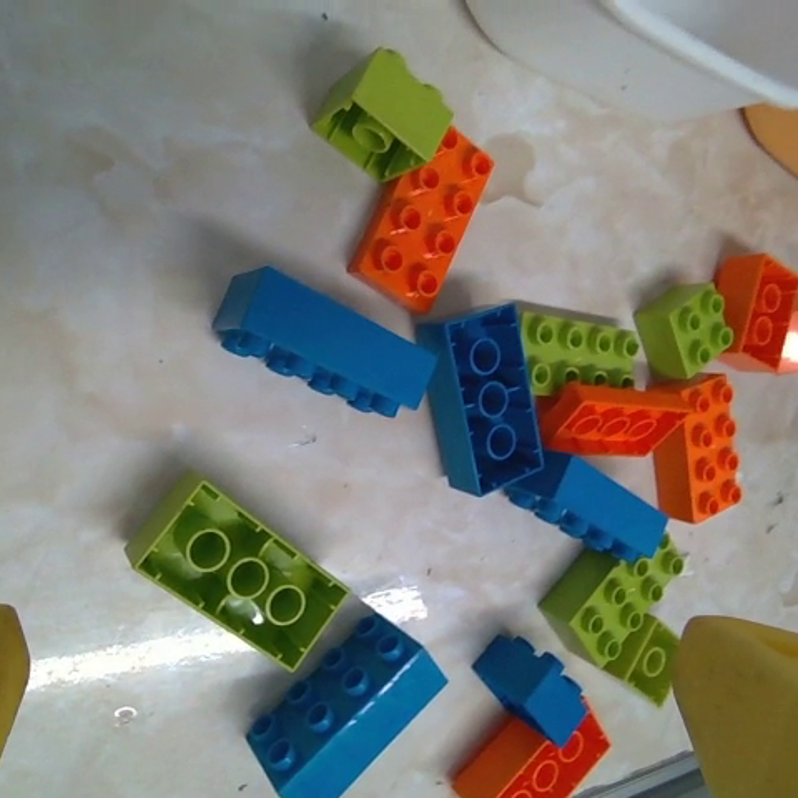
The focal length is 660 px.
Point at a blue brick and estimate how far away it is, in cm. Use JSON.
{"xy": [344, 704], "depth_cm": 21.3}
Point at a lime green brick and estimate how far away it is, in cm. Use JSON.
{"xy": [238, 571], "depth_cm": 20.5}
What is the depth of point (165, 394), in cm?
20.4
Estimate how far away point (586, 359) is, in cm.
26.9
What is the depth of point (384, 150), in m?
0.21
